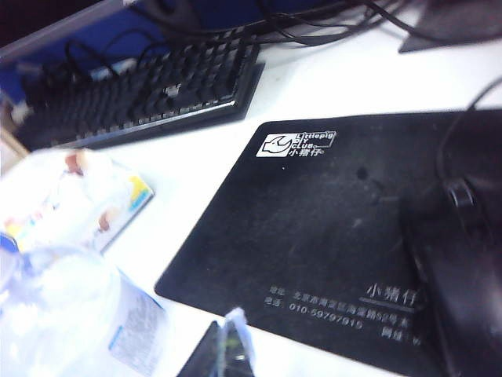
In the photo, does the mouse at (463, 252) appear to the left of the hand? no
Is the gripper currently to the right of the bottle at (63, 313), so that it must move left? yes
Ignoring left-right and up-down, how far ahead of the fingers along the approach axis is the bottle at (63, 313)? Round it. Looks like 0.05 meters.
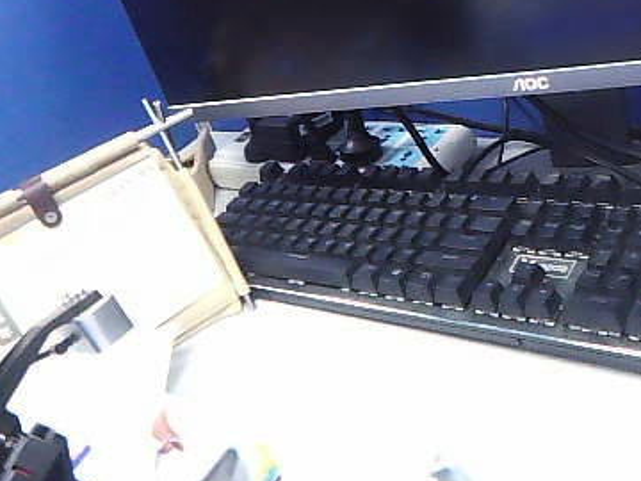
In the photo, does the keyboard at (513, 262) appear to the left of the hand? no
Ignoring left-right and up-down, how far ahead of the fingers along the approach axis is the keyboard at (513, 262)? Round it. Looks like 0.35 meters.
